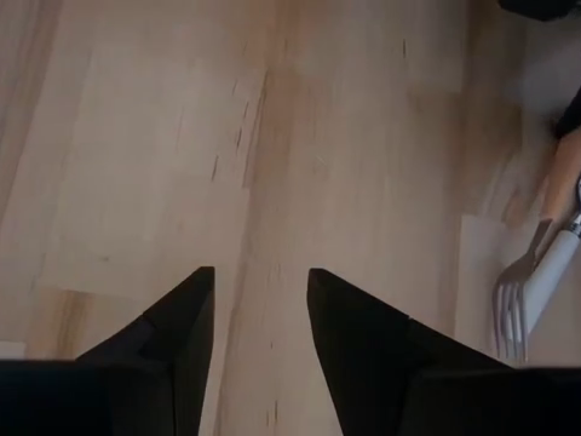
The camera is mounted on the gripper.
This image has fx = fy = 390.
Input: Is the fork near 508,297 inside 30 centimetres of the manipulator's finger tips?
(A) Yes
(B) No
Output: A
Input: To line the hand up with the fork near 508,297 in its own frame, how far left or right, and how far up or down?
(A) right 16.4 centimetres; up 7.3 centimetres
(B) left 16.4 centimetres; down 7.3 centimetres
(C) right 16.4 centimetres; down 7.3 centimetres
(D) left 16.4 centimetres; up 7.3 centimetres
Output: C
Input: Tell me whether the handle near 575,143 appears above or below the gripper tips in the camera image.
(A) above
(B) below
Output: A
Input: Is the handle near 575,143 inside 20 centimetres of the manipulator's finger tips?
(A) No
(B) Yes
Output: A
